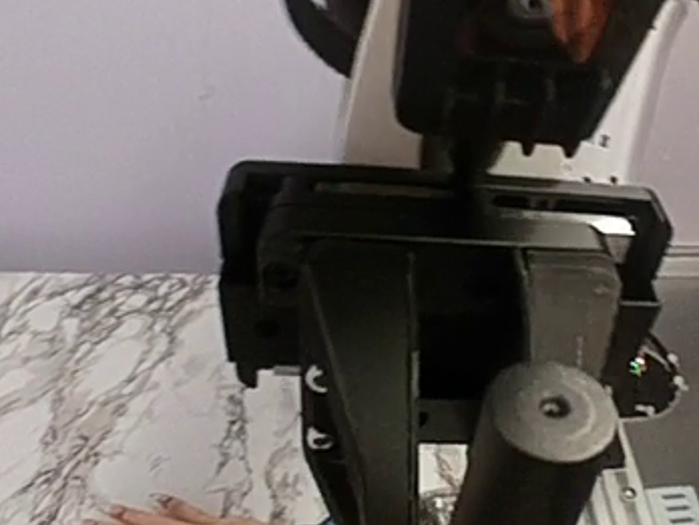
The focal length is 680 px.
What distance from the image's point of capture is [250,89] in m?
0.647

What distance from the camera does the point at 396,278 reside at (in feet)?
0.403

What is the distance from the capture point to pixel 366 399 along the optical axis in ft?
0.363

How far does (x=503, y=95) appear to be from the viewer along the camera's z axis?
0.100 metres

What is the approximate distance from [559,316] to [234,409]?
1.458 ft

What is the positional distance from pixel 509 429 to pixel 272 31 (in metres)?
0.603

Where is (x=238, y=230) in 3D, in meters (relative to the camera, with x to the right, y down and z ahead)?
(-0.024, -0.007, 0.145)

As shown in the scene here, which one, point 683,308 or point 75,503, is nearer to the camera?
point 75,503

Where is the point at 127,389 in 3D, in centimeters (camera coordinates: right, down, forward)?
(-18.9, 10.7, 55.1)

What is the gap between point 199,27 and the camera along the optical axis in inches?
24.31

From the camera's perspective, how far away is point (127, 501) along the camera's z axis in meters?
0.450

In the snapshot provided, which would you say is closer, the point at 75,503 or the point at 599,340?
the point at 599,340

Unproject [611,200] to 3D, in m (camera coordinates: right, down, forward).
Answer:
(0.059, -0.014, 0.145)

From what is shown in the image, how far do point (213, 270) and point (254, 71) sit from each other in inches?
9.26

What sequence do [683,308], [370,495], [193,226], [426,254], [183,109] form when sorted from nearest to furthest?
[370,495]
[426,254]
[683,308]
[183,109]
[193,226]

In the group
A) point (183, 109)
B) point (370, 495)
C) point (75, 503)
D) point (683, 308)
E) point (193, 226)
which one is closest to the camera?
point (370, 495)

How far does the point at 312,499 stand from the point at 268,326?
1.067 feet

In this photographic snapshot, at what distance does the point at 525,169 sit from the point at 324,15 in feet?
0.285

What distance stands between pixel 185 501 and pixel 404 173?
0.381 meters

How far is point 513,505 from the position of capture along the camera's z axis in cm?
6.9

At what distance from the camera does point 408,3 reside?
86 mm

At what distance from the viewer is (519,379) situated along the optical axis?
0.072m

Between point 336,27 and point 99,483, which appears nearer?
point 336,27
